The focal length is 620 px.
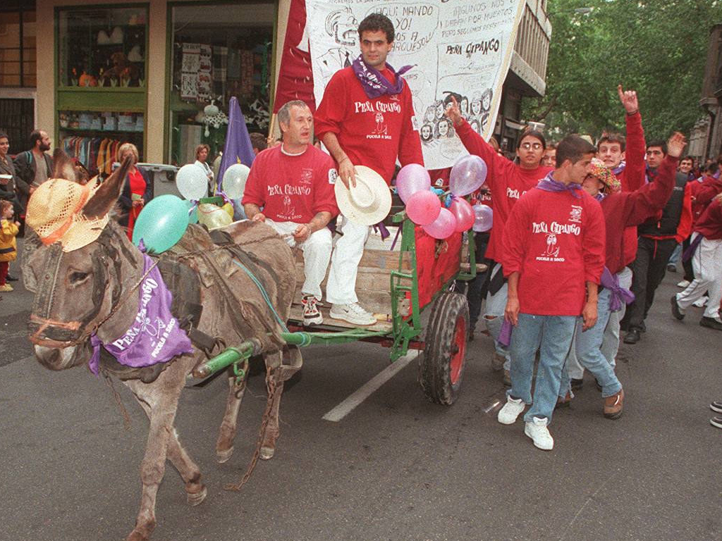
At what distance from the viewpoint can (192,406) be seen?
16.8ft

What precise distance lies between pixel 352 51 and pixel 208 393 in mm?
4227

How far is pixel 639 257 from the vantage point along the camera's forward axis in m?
7.57

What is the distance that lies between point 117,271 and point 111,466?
5.90 ft

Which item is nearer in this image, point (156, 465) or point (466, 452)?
point (156, 465)

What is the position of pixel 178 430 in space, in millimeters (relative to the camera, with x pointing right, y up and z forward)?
(-1347, -1187, 4614)

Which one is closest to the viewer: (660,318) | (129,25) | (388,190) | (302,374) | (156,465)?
(156,465)

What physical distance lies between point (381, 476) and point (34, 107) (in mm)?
18110

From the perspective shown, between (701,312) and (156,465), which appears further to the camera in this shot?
(701,312)

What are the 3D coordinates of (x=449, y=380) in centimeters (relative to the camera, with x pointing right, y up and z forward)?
(71, -88, 496)

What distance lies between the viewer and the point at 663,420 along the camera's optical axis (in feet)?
17.4

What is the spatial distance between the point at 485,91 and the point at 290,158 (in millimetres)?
2662

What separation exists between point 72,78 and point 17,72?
2505 millimetres

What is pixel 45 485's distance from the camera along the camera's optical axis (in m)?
3.79

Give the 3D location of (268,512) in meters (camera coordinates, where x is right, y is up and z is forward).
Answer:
(-0.53, -1.40, 3.60)

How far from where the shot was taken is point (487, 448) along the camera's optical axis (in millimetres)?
4558

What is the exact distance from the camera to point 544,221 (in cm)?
446

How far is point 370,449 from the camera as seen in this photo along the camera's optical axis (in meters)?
4.43

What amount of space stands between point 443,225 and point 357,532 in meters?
2.32

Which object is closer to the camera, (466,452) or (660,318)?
(466,452)

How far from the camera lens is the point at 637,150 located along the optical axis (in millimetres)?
5203

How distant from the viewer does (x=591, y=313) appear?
452 cm

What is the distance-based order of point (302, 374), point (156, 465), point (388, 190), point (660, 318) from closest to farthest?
point (156, 465) → point (388, 190) → point (302, 374) → point (660, 318)
